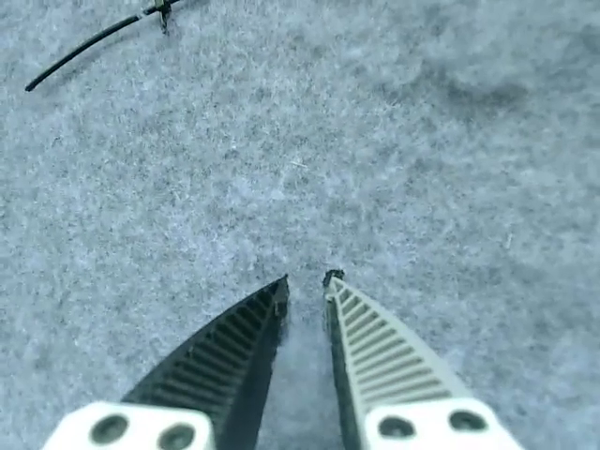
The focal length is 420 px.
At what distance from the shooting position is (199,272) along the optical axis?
0.511 ft

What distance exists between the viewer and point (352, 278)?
13.5 cm

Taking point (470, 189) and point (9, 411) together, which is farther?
point (9, 411)

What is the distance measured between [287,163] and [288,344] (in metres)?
0.06

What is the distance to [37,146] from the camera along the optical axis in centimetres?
18.7

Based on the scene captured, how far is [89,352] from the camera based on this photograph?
174 millimetres

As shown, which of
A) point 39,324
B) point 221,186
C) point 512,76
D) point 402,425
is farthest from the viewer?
point 39,324

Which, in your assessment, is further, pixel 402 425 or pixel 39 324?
pixel 39 324

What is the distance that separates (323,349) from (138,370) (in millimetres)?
78

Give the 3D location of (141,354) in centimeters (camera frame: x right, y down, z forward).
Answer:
(-6.2, 5.1, 16.5)

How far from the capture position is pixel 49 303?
0.18 metres

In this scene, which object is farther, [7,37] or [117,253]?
[7,37]

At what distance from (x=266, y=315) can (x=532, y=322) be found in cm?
7.3

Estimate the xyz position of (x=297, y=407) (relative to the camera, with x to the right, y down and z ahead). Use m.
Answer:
(-0.001, 0.061, 0.141)

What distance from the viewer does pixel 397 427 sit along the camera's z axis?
0.07 meters

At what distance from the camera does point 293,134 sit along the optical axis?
0.464ft

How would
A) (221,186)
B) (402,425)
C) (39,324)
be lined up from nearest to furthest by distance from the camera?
(402,425)
(221,186)
(39,324)

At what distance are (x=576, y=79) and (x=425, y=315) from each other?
76 mm

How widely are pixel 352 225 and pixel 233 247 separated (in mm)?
44

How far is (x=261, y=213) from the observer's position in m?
0.15

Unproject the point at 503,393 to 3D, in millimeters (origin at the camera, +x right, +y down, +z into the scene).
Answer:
(57, 47, 119)

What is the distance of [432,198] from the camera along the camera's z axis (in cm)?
12.5

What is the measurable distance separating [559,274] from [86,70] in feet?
0.61
